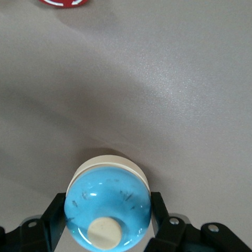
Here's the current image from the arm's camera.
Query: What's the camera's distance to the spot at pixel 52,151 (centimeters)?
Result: about 16.1 centimeters
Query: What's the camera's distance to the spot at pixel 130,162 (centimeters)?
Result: about 14.9 centimeters
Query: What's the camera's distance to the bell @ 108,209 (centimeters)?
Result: about 11.9 centimeters
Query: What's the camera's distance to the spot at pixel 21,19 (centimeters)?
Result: about 14.1 centimeters
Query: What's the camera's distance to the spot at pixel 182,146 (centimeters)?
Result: about 16.5 centimeters
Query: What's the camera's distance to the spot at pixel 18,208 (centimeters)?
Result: about 16.9 centimeters
